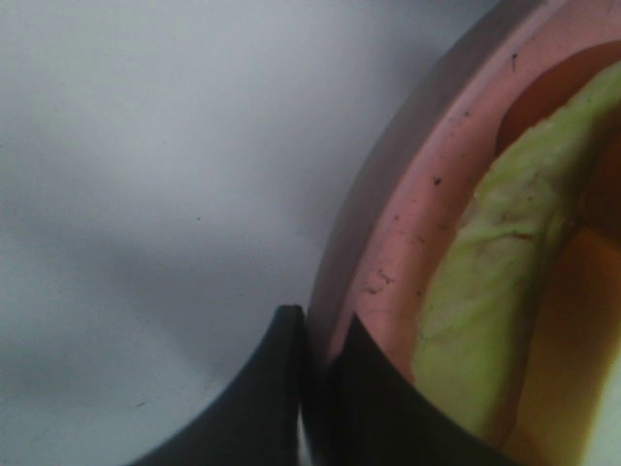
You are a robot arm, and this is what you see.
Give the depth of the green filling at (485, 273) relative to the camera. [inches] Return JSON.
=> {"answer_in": 4.5}
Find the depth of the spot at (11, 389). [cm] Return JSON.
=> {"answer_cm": 21.5}
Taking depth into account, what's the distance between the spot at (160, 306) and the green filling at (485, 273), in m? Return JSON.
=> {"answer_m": 0.163}
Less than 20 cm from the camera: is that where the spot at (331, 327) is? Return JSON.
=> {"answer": true}
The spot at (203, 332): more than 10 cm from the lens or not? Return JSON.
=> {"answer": true}
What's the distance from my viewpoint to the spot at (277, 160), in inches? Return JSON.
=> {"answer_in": 9.0}
